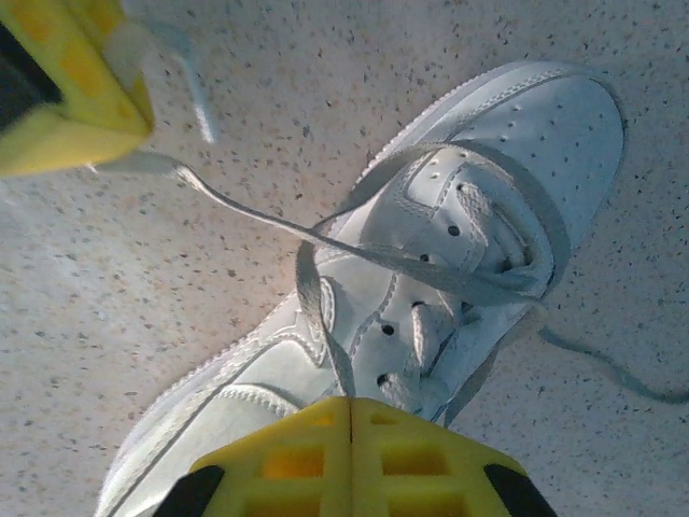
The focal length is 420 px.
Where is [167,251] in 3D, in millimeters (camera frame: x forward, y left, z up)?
(193, 82, 5)

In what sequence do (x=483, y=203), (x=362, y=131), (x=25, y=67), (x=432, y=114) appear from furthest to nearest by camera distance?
(x=362, y=131)
(x=432, y=114)
(x=483, y=203)
(x=25, y=67)

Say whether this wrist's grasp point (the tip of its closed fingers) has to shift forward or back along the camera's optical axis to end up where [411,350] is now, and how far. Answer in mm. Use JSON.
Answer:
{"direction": "forward", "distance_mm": 28}

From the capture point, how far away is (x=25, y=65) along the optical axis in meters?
0.075

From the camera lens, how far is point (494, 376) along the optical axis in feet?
0.759

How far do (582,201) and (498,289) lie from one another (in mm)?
58

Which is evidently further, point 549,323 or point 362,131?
point 549,323

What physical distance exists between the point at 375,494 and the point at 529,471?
236mm

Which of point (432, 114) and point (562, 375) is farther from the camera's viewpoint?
point (562, 375)

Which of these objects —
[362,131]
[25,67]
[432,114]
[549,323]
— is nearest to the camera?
[25,67]

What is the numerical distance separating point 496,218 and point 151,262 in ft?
0.493

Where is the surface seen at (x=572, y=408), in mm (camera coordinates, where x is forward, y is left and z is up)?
(243, -132, -85)

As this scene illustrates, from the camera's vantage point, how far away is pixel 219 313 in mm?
202

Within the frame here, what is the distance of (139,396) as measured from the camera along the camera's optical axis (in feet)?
0.670

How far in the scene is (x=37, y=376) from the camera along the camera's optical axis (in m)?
0.195

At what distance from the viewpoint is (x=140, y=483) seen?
0.126 meters

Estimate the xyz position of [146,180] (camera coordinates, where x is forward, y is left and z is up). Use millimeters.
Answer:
(186, 89, 37)

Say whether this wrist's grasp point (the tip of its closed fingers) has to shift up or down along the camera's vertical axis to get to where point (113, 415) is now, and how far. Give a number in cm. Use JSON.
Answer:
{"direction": "down", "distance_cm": 4.0}

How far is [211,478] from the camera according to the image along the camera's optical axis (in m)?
0.060

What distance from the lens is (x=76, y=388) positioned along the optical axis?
19.9cm

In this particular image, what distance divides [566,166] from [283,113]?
11.9 centimetres

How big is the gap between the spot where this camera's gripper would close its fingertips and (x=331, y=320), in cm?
3.9

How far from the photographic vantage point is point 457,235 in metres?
0.134

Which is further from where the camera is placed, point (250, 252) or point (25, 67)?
point (250, 252)

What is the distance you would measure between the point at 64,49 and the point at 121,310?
13.7cm

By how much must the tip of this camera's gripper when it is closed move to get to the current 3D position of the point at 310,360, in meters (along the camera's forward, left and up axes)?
(0.029, 0.012, 0.006)

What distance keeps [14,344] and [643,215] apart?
321 mm
